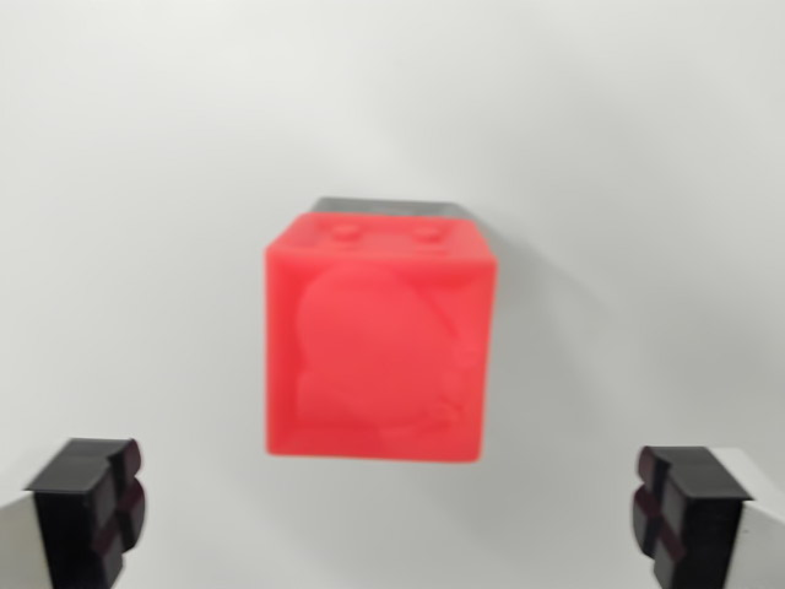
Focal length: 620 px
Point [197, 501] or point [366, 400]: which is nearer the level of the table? It's point [197, 501].
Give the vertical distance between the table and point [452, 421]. It's 0.107 meters up.
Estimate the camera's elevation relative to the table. It's 0.247 meters up.
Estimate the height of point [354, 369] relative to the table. It's 0.106 meters up.
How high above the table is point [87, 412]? It's 0.000 meters up.
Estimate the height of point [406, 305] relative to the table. Its height is 0.106 meters.
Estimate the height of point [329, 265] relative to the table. Its height is 0.106 meters.
